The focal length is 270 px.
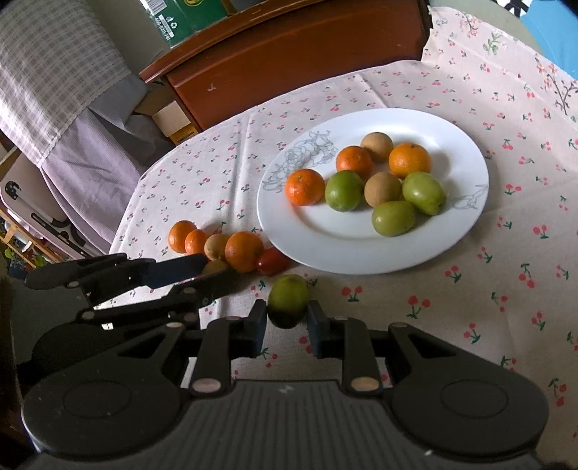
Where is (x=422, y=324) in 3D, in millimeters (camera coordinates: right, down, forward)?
(80, 47, 136)

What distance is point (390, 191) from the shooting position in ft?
0.569

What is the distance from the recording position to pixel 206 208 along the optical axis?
29.5 cm

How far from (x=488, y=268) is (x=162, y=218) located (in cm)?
35.3

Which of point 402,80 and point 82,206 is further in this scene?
point 82,206

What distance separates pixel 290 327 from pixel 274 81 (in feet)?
1.263

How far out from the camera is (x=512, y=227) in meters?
0.138

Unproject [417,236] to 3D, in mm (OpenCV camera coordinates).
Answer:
(86, -4, 159)

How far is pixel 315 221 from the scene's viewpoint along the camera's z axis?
0.211 m

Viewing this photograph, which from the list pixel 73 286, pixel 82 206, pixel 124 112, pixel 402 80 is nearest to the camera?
pixel 73 286

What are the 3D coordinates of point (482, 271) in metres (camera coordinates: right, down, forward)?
(0.123, 0.018, 0.135)

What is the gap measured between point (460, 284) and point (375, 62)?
0.373m

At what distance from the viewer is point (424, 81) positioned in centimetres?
28.3

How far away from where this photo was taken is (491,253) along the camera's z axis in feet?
0.452

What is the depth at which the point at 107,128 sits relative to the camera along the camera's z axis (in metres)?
0.473

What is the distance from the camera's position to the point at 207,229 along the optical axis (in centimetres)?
27.3

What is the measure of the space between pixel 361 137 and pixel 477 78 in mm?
193

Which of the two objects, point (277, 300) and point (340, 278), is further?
point (340, 278)

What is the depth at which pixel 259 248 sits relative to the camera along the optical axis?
20.5 cm

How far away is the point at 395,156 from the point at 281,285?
0.430ft

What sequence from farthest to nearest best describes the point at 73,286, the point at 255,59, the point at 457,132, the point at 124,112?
the point at 124,112, the point at 255,59, the point at 457,132, the point at 73,286

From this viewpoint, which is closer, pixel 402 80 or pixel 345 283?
pixel 345 283
